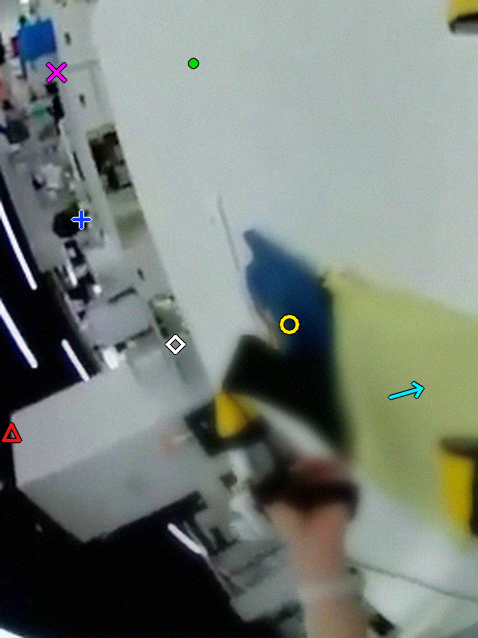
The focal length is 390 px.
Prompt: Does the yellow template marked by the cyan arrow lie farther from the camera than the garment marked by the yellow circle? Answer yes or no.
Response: No

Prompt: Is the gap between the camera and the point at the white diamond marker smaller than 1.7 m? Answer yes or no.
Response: No

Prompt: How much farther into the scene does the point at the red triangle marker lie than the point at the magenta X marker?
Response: Around 0.98 m

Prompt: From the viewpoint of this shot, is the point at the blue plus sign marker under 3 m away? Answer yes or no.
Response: No

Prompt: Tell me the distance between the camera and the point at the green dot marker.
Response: Around 0.38 m

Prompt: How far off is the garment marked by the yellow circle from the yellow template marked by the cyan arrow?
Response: Around 0.21 m

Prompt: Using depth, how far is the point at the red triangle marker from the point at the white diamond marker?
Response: Around 1.90 m

